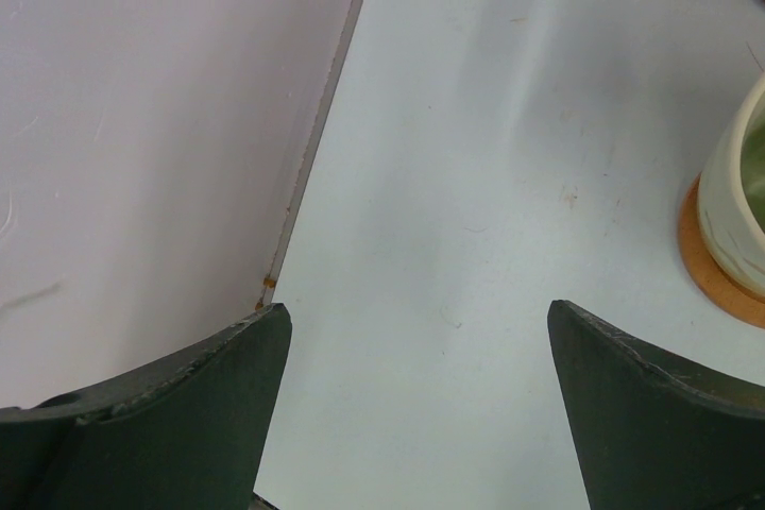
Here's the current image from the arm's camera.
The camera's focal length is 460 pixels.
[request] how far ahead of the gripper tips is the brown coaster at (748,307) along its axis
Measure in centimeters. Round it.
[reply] 3 centimeters
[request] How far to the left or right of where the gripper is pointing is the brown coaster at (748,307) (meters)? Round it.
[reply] right 0.15 meters
